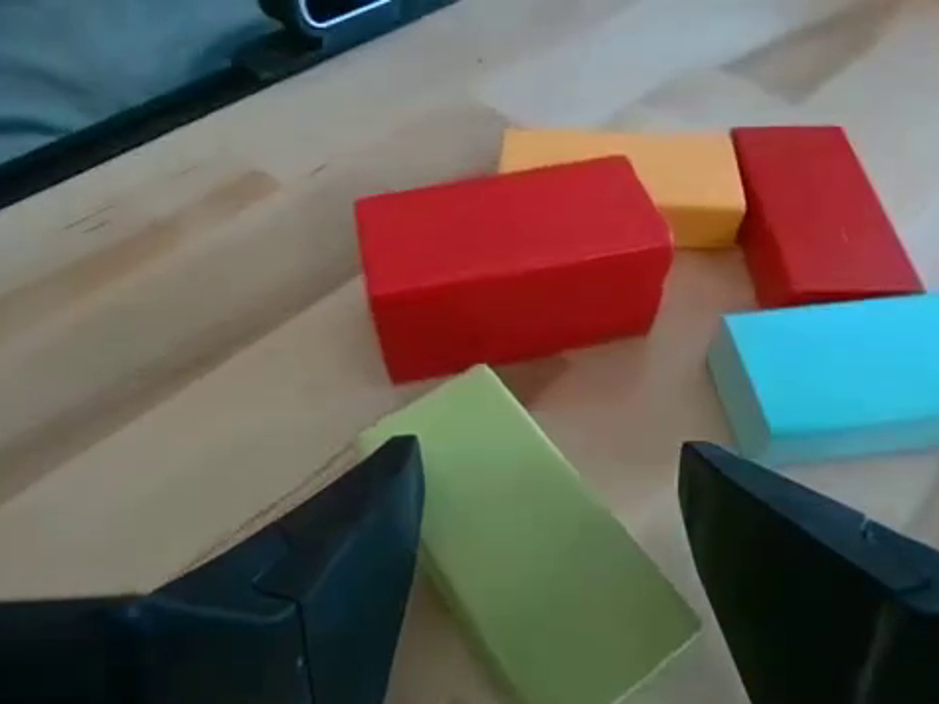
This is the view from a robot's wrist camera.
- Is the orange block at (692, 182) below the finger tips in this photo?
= no
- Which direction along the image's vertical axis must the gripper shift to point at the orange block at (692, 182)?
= up
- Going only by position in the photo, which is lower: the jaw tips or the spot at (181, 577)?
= the spot at (181, 577)
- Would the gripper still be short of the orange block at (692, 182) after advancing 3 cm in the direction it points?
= yes
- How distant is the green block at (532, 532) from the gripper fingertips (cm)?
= 1.4
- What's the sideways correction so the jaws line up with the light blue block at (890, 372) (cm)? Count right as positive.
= 5.8
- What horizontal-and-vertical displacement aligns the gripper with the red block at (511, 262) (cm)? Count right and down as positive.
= [-0.8, -3.1]
